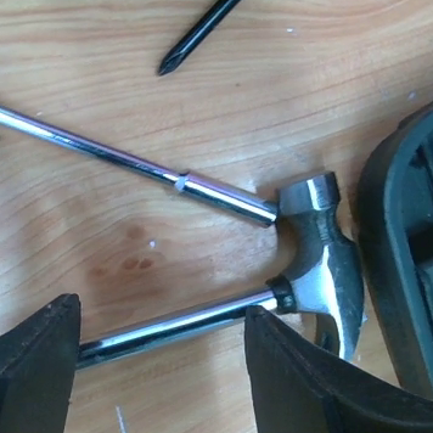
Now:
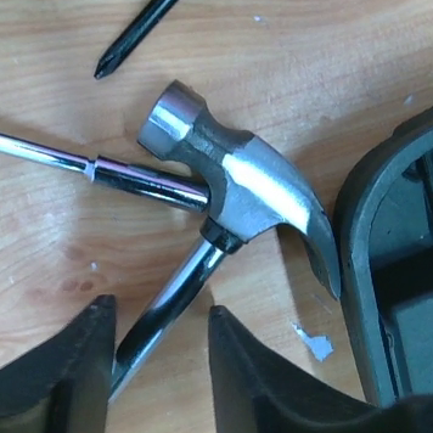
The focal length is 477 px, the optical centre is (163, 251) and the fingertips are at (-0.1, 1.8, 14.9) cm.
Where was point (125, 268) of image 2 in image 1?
[183, 245]
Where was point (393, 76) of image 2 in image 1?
[398, 76]
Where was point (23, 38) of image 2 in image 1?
[97, 42]
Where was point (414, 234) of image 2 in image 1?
[423, 212]
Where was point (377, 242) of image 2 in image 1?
[400, 215]
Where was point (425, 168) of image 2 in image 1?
[425, 155]
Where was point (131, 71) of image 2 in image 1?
[188, 70]
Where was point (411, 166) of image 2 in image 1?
[416, 152]
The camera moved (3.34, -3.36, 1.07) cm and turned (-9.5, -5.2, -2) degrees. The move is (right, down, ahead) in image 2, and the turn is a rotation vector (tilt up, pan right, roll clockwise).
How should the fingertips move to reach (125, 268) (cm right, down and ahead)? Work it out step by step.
Match in image 1: (183, 245)
Lens distortion: small
Without the rotation = (183, 245) rotated by (9.5, 5.2, 2) degrees = (229, 166)
Disparity in x = 229 - 125 = 104 px
Pixels from centre = 229 - 163 = 66 px
Depth = (focal length · move right - pixels from centre · move ahead) / disparity = (477 · 3.34 - 66 · 1.07) / 104 = (1593.18 - 70.62) / 104 = 1522.56 / 104 = 14.6 cm
Right of the camera = (x - centre x) · depth / focal length = (125 - 163) · 14.6 / 477 = -1.2 cm
Down from the camera = (y - centre y) · depth / focal length = (268 - 251) · 14.6 / 477 = 0.5 cm
Offset = (right, down, depth) - fingertips = (-1.2, 0.5, 14.6) - (-0.1, 1.8, 14.9) = (-1.1, -1.3, -0.3) cm
Between the fingers? maybe
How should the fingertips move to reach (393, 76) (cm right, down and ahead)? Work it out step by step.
Match in image 1: (398, 76)
Lens distortion: small
Without the rotation = (398, 76) rotated by (9.5, 5.2, 2) degrees = (485, -23)
Disparity in y = -23 - 76 = -99 px
Pixels from centre = -23 - 251 = -274 px
Depth = (focal length · move down - pixels from centre · move ahead) / disparity = (477 · (-3.36) - (-274) · 1.07) / (-99) = (-1602.72 - (-293.18)) / (-99) = -1309.54 / (-99) = 13.2 cm
Right of the camera = (x - centre x) · depth / focal length = (393 - 163) · 13.2 / 477 = 6.4 cm
Down from the camera = (y - centre y) · depth / focal length = (76 - 251) · 13.2 / 477 = -4.8 cm
Offset = (right, down, depth) - fingertips = (6.4, -4.8, 13.2) - (-0.1, 1.8, 14.9) = (6.5, -6.6, -1.7) cm
Between the fingers? no
